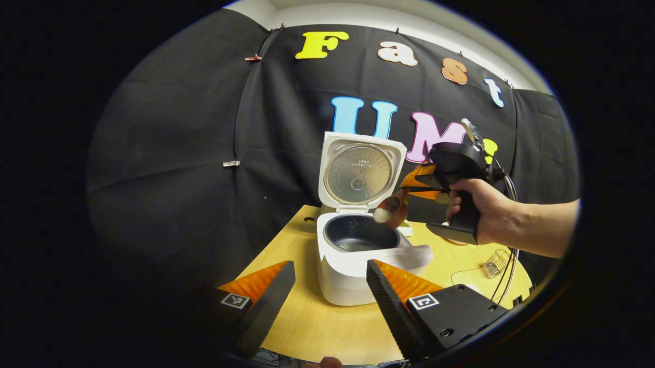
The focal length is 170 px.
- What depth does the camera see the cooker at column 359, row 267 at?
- 24.0 centimetres
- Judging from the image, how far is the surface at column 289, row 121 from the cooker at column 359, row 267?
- 79.1 centimetres
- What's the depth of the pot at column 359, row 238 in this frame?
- 51.4 centimetres
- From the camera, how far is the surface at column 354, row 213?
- 51.5 centimetres
